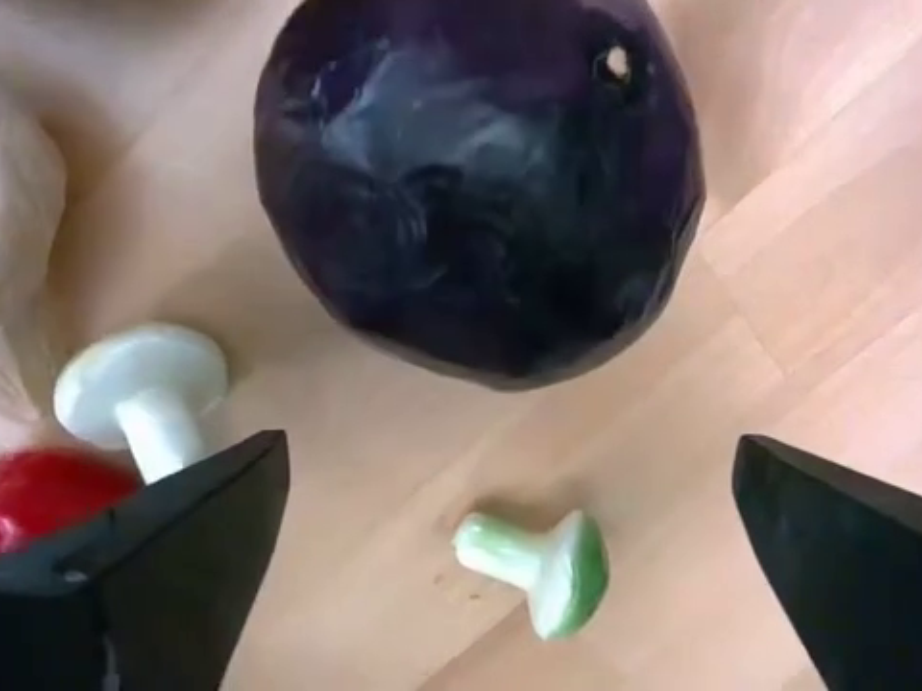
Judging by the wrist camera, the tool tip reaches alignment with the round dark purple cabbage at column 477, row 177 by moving up.
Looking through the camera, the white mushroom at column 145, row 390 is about 0.122 metres away.
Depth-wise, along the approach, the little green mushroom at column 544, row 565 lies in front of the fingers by 0.028 metres.
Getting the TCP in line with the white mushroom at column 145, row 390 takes 0.067 metres left and 0.007 metres up.
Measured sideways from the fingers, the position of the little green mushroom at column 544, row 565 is 0.017 metres right.
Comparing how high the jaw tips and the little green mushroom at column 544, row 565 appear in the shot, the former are higher.
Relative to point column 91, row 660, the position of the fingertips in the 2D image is higher.
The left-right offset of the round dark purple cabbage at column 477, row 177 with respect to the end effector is 0.005 metres left.
